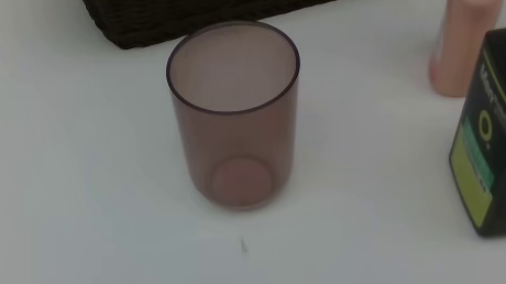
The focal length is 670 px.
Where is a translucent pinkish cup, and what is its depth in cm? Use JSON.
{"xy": [231, 72], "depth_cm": 37.9}
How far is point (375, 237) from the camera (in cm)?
38.3
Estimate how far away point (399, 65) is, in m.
0.46
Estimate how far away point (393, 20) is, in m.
0.48
